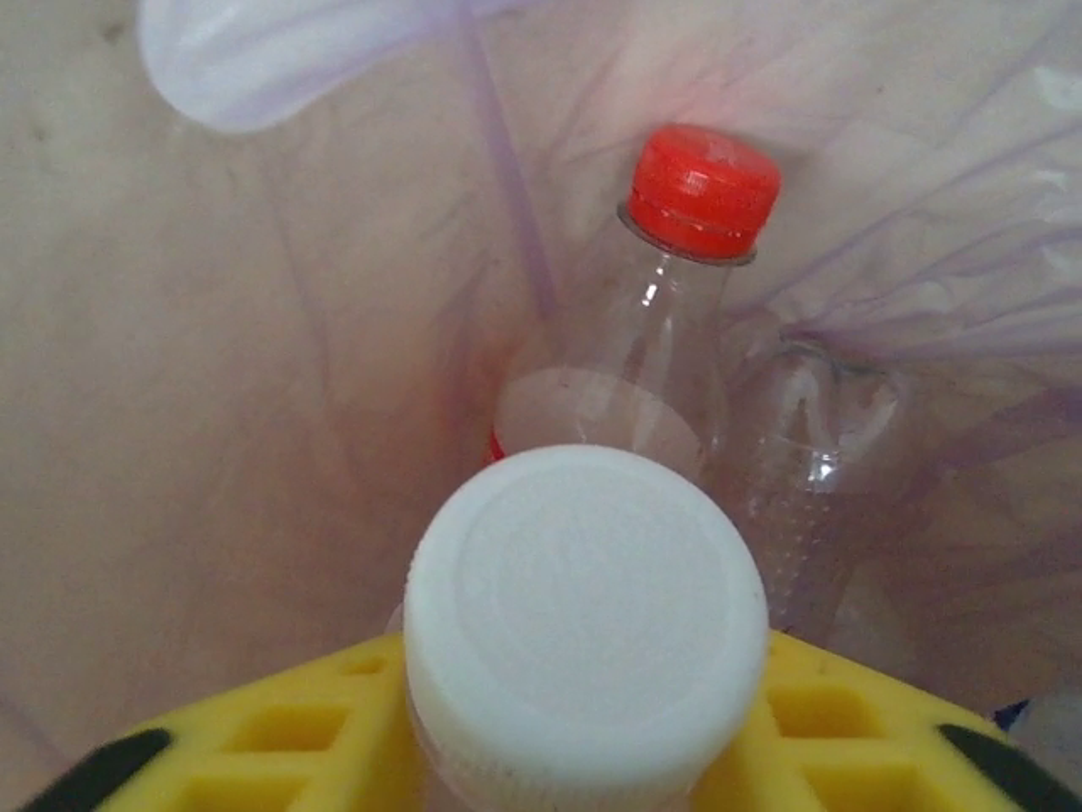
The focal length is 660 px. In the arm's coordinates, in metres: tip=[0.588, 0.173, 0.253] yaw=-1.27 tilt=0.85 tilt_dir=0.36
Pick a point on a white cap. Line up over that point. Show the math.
White cap: at (587, 608)
Where the gripper would land: (550, 656)
Error right in the image ≈ 0.006 m
Error up in the image ≈ 0.003 m
Image right, in the arm's axes = (cos(yaw), sin(yaw)) = (cos(-1.27), sin(-1.27)) = (0.296, -0.955)
Image up, in the arm's axes = (-sin(yaw), cos(yaw)) = (0.955, 0.296)
Move = error right · image right + error up · image up = 0.006 · (0.296, -0.955) + 0.003 · (0.955, 0.296) = (0.005, -0.005) m
Goal = tip + move = (0.588, 0.173) + (0.005, -0.005) = (0.593, 0.168) m
Length of the move = √(0.005² + (-0.005)²) = 0.007 m
Lined up already (within 0.02 m)? 0.007 < 0.02, so yes
